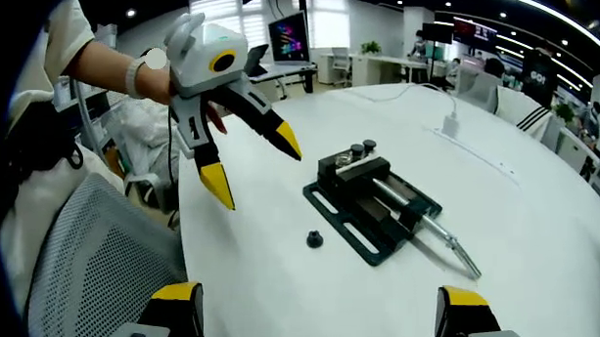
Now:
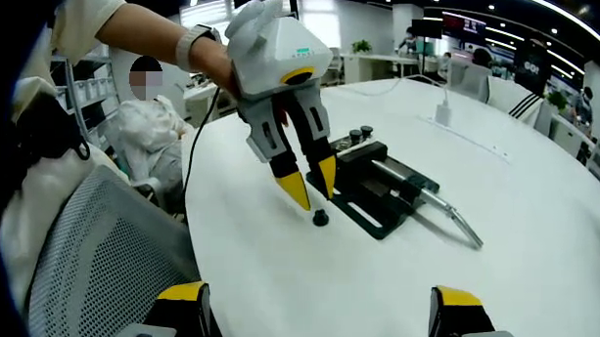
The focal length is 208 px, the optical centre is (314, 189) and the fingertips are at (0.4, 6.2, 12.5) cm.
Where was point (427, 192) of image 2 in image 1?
[428, 219]
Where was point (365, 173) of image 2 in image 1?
[365, 192]
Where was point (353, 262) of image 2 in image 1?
[346, 288]
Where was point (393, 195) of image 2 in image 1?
[393, 218]
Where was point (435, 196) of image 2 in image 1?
[436, 224]
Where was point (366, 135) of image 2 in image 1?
[368, 150]
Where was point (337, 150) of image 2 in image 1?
[336, 166]
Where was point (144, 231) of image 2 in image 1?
[136, 239]
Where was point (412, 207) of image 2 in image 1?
[411, 233]
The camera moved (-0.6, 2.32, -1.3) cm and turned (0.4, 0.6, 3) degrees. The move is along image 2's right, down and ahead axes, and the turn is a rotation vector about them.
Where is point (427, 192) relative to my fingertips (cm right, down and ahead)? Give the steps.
In image 1: (428, 219)
Lens distortion: too large to triangulate
Depth ≈ 20.6 cm
Right of the camera ≈ 12.5 cm
Down from the camera ≈ 0.4 cm
Offset = (right, down, depth) - fingertips = (12.5, 0.4, 20.6) - (0.4, 6.2, 12.5) = (12.1, -5.8, 8.1) cm
Between the fingers? no
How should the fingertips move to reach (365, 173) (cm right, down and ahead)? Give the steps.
In image 1: (365, 192)
Lens distortion: small
Without the rotation = (365, 192) rotated by (-0.4, -0.6, -3) degrees = (363, 191)
Parallax in y = 191 - 173 = 18 px
Pixels from centre = 191 - 189 = 2 px
Depth = (focal length · move down - pixels from centre · move ahead) / parallax = (208 · 2.32 - 2 · (-1.3)) / 18 = (482.56 - (-2.6)) / 18 = 485.16 / 18 = 27.0 cm
Right of the camera ≈ 6.8 cm
Down from the camera ≈ -2.2 cm
Offset = (right, down, depth) - fingertips = (6.8, -2.2, 27.0) - (0.4, 6.2, 12.5) = (6.4, -8.4, 14.5) cm
Between the fingers? no
